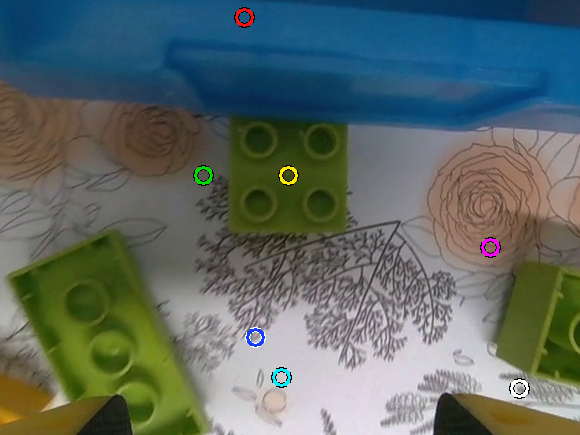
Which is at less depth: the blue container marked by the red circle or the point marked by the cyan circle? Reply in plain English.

Of the blue container marked by the red circle and the point marked by the cyan circle, the shallower in depth is the blue container marked by the red circle.

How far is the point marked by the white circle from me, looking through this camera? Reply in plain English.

Looking through the camera, the point marked by the white circle is about 15.6 centimeters away.

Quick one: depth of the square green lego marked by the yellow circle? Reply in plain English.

From the look of it, the square green lego marked by the yellow circle is 12.7 centimeters from the camera.

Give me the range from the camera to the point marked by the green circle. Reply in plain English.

The distance from the camera to the point marked by the green circle is 14.5 centimeters.

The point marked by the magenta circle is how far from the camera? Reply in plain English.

The photo places the point marked by the magenta circle at a depth of 15.4 centimeters.

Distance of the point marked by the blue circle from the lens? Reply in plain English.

Looking through the camera, the point marked by the blue circle is about 14.7 centimeters away.

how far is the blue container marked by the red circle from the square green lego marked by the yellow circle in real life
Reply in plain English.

Taking depth into account, the square green lego marked by the yellow circle and the blue container marked by the red circle are 4.7 centimeters apart.

